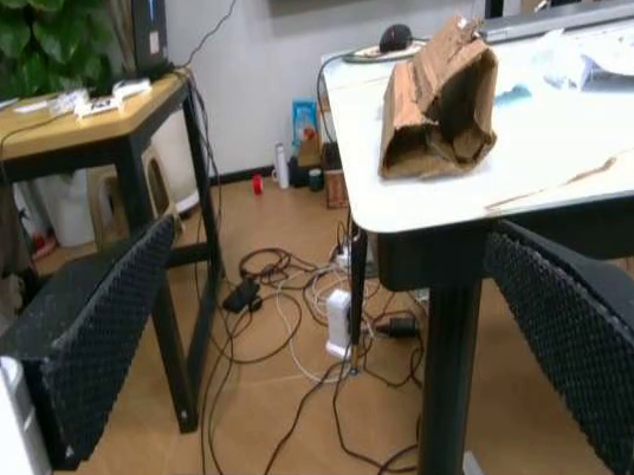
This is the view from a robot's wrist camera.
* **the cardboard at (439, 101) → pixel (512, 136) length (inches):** 3.2
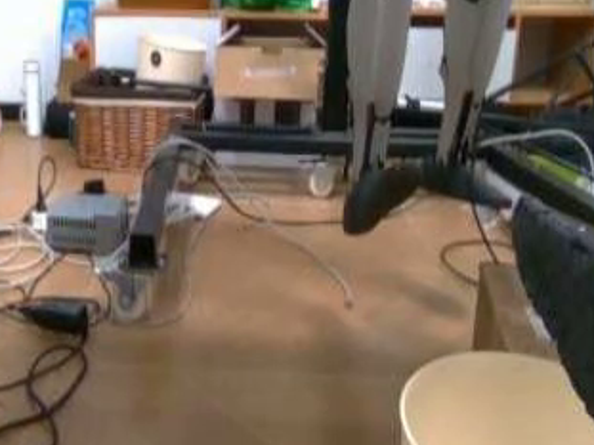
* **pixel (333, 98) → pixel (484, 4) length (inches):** 27.3
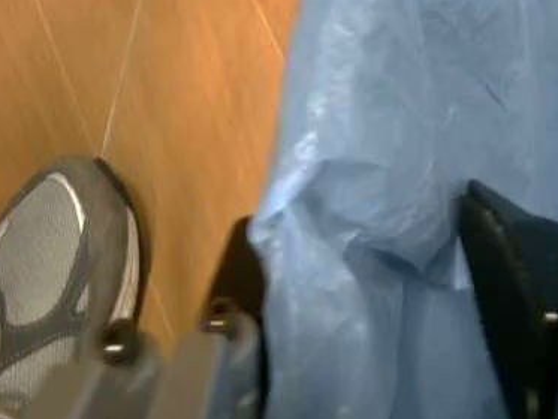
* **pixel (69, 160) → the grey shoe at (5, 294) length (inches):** 2.6
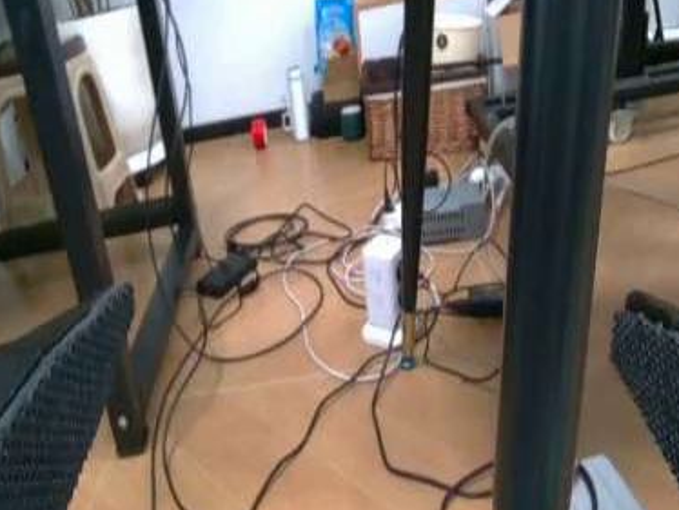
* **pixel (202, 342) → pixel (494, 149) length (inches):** 34.2
